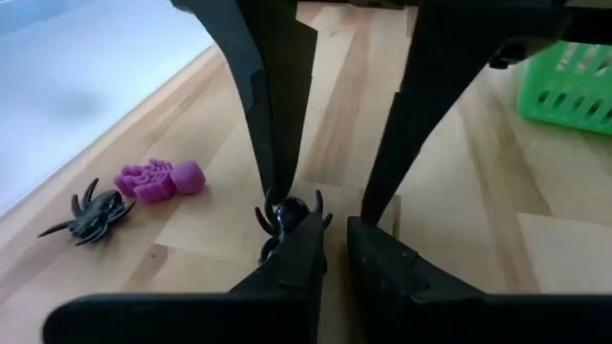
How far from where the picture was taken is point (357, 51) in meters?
0.231

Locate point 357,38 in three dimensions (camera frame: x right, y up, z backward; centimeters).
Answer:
(3.9, 11.0, -24.9)

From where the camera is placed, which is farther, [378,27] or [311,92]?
[378,27]

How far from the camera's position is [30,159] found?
14.4cm

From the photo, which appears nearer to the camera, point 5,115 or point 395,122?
point 395,122

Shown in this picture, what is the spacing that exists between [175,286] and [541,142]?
6.82 inches

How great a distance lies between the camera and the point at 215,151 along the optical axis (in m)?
0.150

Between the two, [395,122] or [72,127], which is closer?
[395,122]

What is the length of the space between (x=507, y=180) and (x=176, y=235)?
13.7 centimetres

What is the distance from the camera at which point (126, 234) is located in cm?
11.5

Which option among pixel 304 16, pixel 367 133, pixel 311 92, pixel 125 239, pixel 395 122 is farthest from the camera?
pixel 304 16

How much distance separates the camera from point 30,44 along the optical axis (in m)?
0.241

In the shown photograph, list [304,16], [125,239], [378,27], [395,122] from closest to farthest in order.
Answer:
[395,122], [125,239], [378,27], [304,16]

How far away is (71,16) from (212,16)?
291 mm

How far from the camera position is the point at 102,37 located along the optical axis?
251mm

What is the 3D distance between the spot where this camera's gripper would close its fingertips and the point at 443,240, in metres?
0.039

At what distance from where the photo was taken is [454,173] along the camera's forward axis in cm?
13.6

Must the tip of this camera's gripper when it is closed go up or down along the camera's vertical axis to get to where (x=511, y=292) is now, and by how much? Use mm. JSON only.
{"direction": "down", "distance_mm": 18}

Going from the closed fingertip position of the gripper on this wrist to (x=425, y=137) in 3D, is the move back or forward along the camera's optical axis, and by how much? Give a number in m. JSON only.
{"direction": "back", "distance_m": 0.022}

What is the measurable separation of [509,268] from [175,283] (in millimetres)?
111

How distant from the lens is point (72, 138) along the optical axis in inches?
6.11

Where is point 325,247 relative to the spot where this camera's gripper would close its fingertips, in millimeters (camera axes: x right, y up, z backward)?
(-4, -7, -1)

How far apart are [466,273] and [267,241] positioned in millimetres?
68

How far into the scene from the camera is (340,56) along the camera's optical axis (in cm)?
22.4

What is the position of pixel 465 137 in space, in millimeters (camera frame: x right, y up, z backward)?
(78, 19, -154)

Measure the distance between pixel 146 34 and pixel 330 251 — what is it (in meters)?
0.250

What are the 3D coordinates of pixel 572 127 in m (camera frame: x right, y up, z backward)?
(0.134, 0.024, -0.156)
